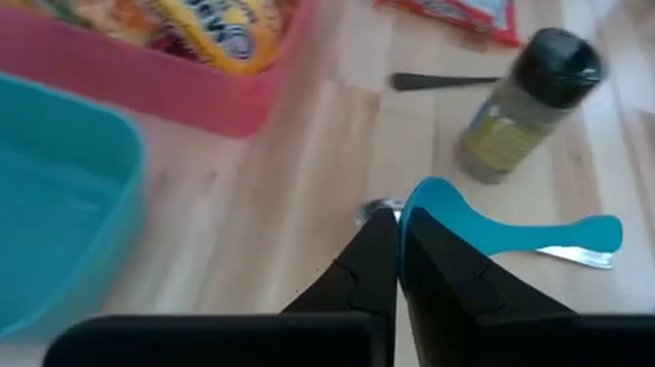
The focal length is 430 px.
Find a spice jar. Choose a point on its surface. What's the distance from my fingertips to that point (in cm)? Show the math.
Where the fingertips would meet: pixel (403, 228), depth ≈ 11.0 cm
Spice jar: pixel (559, 70), depth ≈ 22.0 cm
Forward = object depth - fingertip depth = 22.0 - 11.0 = 11.0 cm
Right of the fingertips ≈ 9.1 cm
Down from the fingertips ≈ -6.3 cm
Total distance = sqrt(forward^2 + right^2 + down^2) = sqrt(11.0^2 + 9.1^2 + (-6.3)^2) = 15.6 cm
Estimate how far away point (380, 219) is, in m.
0.10
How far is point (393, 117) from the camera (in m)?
0.31
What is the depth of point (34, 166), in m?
0.23
